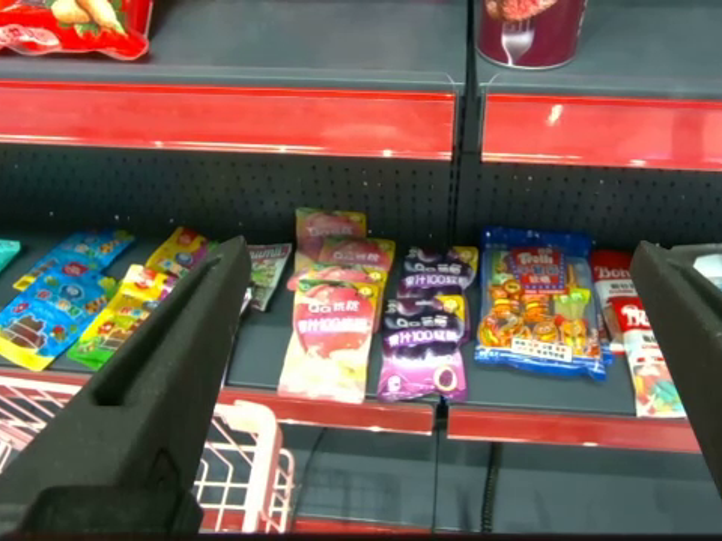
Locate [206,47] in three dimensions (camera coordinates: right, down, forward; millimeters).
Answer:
(-117, -171, 396)

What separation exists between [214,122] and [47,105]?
13.6cm

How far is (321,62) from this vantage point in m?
0.361

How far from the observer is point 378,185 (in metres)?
0.750

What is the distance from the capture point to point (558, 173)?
2.252 ft

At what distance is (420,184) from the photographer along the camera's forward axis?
28.91 inches

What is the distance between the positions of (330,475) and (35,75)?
0.804 metres

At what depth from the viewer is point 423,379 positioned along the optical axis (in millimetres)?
610

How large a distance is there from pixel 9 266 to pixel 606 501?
1121 mm

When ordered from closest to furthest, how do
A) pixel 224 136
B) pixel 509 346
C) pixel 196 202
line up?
pixel 224 136 → pixel 509 346 → pixel 196 202

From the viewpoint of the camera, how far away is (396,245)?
2.597 ft

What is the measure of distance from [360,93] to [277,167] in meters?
0.440

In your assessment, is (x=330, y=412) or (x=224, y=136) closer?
(x=224, y=136)

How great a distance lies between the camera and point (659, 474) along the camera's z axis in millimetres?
923

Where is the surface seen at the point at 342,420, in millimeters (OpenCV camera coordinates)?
(-23, 187, 624)

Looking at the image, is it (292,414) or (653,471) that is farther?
(653,471)

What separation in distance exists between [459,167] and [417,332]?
0.242 m

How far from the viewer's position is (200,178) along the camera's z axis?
2.630 ft

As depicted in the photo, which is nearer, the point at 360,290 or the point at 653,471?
the point at 360,290

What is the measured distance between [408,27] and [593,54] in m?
0.139

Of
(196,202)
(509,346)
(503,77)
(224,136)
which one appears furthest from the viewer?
(196,202)

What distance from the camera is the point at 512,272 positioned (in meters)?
0.691

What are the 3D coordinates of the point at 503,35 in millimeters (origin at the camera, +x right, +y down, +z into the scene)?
(96, -159, 331)
